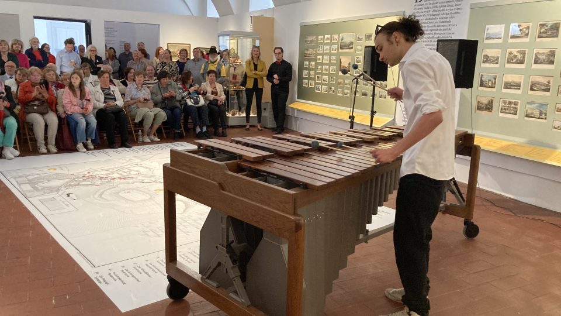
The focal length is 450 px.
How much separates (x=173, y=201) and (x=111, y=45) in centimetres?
1172

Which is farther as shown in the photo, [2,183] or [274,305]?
[2,183]

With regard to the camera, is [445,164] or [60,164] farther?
[60,164]

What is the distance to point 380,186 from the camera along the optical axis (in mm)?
2963

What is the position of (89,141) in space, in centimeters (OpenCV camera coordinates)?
(-327, -29, 763)

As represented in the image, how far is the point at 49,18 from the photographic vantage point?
12.1 metres

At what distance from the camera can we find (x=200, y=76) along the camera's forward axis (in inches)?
418

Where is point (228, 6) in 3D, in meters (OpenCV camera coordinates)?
(-1.60, -4.63, 13.68)

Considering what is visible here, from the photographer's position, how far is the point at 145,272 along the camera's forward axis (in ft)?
11.1

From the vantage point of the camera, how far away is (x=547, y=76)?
5.32m

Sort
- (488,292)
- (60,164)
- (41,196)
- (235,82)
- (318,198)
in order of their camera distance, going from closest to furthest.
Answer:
(318,198) → (488,292) → (41,196) → (60,164) → (235,82)

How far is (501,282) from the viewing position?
3.47 m

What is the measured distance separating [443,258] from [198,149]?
2361 mm

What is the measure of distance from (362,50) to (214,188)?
6.56 metres

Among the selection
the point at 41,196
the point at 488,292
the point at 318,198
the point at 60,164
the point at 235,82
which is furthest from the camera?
the point at 235,82

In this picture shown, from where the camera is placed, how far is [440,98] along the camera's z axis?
2393 mm

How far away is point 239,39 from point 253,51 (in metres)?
0.58

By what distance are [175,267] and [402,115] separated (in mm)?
5394

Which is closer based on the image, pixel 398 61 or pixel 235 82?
pixel 398 61

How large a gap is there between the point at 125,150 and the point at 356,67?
451 centimetres

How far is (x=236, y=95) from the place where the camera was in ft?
34.9

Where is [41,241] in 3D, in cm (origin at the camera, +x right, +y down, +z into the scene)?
(-210, 73, 391)

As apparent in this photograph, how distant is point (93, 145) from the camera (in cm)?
792
